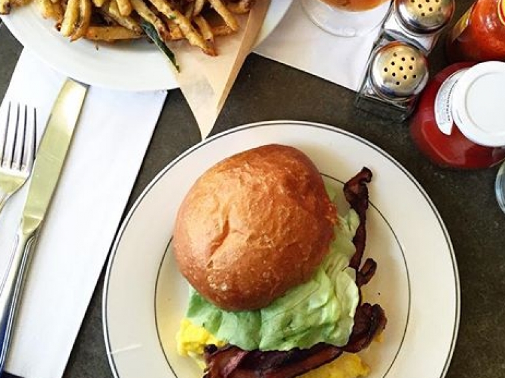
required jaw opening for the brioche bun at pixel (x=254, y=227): 11.0 cm.
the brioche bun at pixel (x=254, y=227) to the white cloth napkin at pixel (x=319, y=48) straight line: 15.2 cm.
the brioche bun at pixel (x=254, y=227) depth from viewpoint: 71.4 cm.
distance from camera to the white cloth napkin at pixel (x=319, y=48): 80.5 cm.
